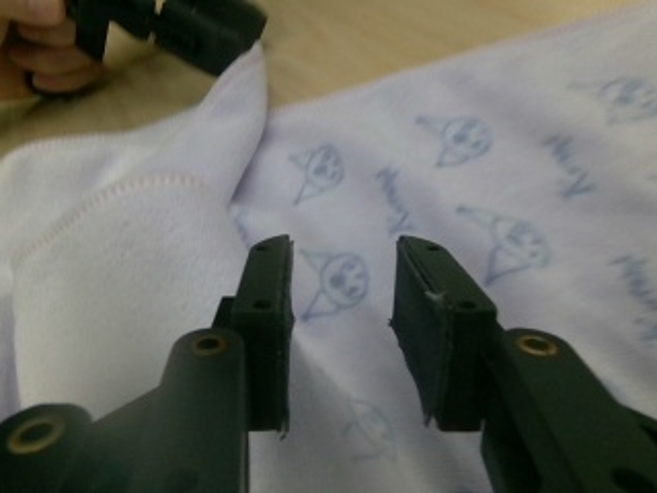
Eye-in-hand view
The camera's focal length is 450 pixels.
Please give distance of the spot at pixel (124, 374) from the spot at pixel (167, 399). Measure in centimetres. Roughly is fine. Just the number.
8
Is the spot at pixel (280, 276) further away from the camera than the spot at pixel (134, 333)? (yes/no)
No.
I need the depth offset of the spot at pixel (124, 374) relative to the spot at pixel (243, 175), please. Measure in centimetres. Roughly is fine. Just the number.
-8
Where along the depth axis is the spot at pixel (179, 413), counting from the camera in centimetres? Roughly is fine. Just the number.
5
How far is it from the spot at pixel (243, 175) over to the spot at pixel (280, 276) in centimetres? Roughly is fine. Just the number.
13
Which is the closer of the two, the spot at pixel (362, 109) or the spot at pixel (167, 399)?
spot at pixel (167, 399)
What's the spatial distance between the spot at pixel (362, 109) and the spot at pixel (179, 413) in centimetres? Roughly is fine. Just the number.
17
